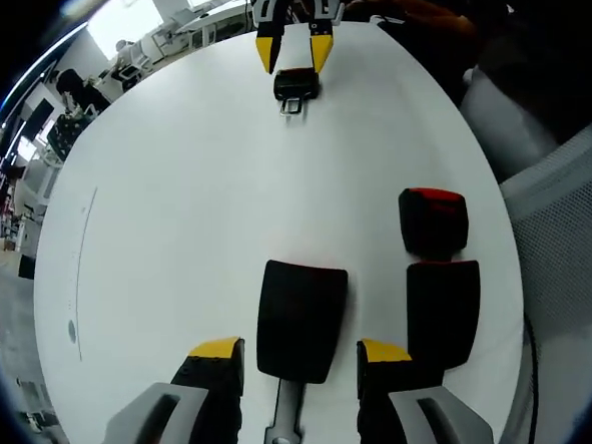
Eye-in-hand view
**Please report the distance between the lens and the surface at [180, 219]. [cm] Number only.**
20

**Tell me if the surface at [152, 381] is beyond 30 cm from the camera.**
nope

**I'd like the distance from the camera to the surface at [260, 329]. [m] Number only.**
0.12

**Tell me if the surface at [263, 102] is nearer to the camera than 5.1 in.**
nope

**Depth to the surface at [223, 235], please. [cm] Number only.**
18

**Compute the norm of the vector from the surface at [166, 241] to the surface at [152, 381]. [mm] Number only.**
158

